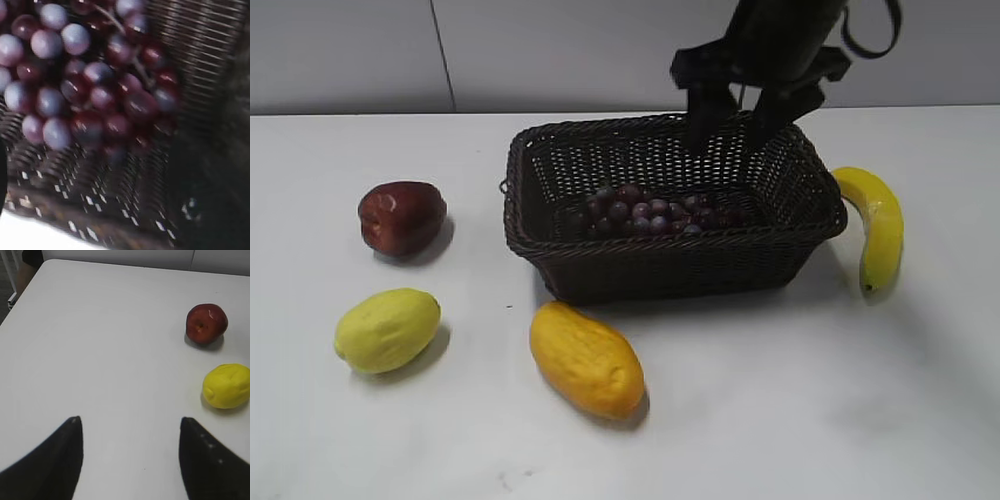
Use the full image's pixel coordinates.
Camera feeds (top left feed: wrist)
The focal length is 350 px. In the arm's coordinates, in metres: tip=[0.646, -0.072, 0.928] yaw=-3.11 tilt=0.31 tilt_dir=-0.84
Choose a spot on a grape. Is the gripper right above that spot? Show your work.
Grape: at (74, 89)
Going straight down, the gripper lands at: (119, 94)
Offset right in the picture ≈ -0.031 m
Offset up in the picture ≈ 0.003 m
Picture right, in the arm's axes = (cos(yaw), sin(yaw)) = (cos(-3.11), sin(-3.11)) = (-1.000, -0.032)
Picture up, in the arm's axes = (-sin(yaw), cos(yaw)) = (0.032, -1.000)
Move = offset right × picture right + offset up × picture up = -0.031 × (-1.000, -0.032) + 0.003 × (0.032, -1.000) = (0.031, -0.002) m
Goal = tip + move = (0.646, -0.072) + (0.031, -0.002) = (0.677, -0.074) m
Length of the move = √(0.031² + (-0.002)²) = 0.031 m
Lined up (within 0.02 m)? 0.031 ≥ 0.02, so no
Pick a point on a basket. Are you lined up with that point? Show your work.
Basket: at (96, 220)
Going straight down, the gripper lands at: (119, 94)
Offset right in the picture ≈ -0.004 m
Offset up in the picture ≈ -0.050 m
Picture right, in the arm's axes = (cos(yaw), sin(yaw)) = (cos(-3.11), sin(-3.11)) = (-1.000, -0.032)
Picture up, in the arm's axes = (-sin(yaw), cos(yaw)) = (0.032, -1.000)
Move = offset right × picture right + offset up × picture up = -0.004 × (-1.000, -0.032) + (-0.050) × (0.032, -1.000) = (0.002, 0.050) m
Goal = tip + move = (0.646, -0.072) + (0.002, 0.050) = (0.648, -0.022) m
Length of the move = √(0.002² + 0.050²) = 0.050 m
Lined up (within 0.02 m)? 0.050 ≥ 0.02, so no
